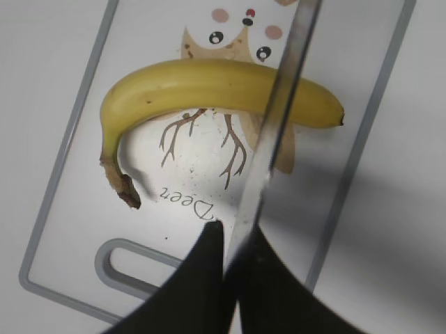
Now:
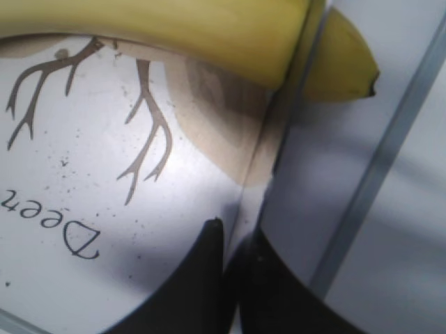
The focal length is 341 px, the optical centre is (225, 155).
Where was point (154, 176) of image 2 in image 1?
[238, 173]
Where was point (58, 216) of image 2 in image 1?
[190, 199]
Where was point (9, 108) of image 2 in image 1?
[160, 145]
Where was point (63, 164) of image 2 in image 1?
[191, 171]
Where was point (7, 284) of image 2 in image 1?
[166, 238]
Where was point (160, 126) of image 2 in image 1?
[239, 147]
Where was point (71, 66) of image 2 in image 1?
[191, 121]
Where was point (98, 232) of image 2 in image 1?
[212, 205]
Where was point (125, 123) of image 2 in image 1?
[221, 147]
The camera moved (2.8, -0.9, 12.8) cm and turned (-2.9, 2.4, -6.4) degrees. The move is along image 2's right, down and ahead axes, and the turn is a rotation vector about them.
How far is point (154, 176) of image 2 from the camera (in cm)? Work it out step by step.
Same point in image 1: (238, 173)
Lens distortion: small
Without the rotation = (238, 173) rotated by (2.9, -2.4, 6.4) degrees = (223, 156)
Shift in x = 223 − 154 = 69 px
Pixels from centre = 223 − 225 = -2 px
Depth = (focal length × move right − pixels from centre × move ahead) / shift = (341 × 2.8 − (-2) × 12.8) / 69 = (954.8 − (-25.6)) / 69 = 980.4 / 69 = 14.2 cm
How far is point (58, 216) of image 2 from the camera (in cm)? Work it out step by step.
Same point in image 1: (190, 199)
Lens distortion: small
Without the rotation = (190, 199) rotated by (2.9, -2.4, 6.4) degrees = (172, 177)
Shift in x = 172 − 58 = 114 px
Pixels from centre = 172 − 225 = -53 px
Depth = (focal length × move right − pixels from centre × move ahead) / shift = (341 × 2.8 − (-53) × 12.8) / 114 = (954.8 − (-678.4)) / 114 = 1633.2 / 114 = 14.3 cm
